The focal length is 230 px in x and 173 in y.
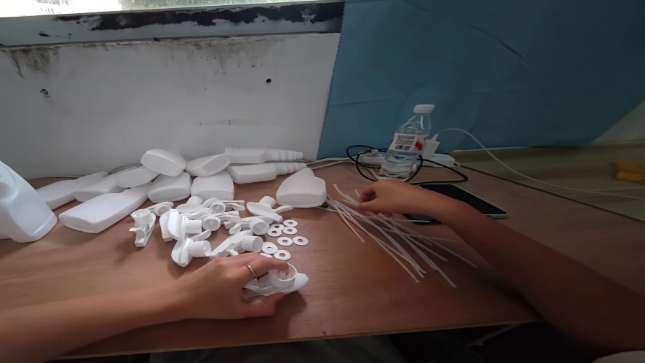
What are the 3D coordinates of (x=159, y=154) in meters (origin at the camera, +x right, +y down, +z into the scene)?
(-0.340, -0.083, 0.425)

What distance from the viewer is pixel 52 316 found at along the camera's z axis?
0.461ft

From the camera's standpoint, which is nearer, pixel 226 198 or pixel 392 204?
pixel 392 204

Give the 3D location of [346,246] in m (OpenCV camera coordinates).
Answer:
(0.035, 0.136, 0.395)

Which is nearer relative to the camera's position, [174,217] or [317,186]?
[174,217]

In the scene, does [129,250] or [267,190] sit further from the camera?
[267,190]

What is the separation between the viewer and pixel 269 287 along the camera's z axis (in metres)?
0.257

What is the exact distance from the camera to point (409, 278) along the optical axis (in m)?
0.352

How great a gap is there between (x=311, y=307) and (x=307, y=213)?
227 mm

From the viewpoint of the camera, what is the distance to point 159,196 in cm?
41.9

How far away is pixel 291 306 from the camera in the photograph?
266 mm

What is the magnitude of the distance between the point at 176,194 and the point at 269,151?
0.294 meters

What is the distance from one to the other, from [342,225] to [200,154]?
482 millimetres

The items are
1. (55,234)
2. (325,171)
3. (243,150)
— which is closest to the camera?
(55,234)

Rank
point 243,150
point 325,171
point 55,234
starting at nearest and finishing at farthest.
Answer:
point 55,234
point 243,150
point 325,171

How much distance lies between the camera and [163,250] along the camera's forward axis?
0.302 m

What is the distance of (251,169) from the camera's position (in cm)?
55.3

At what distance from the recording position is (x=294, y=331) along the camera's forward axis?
0.787ft

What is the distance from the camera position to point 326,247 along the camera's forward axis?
15.16 inches

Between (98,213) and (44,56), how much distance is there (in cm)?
51.1

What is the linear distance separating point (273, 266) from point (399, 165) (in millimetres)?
480

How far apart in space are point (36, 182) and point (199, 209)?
58.7 cm

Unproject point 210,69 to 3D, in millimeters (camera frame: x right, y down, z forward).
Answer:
(-263, -368, 537)
